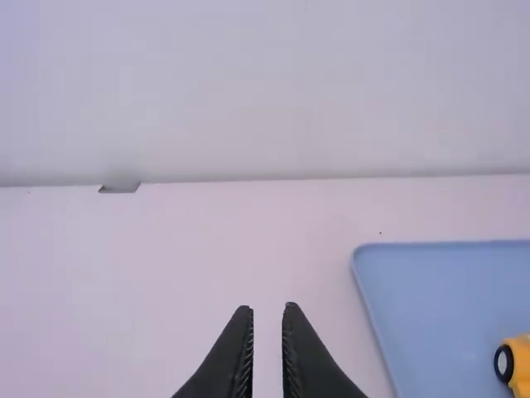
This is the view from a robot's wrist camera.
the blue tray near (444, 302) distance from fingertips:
31.1 centimeters
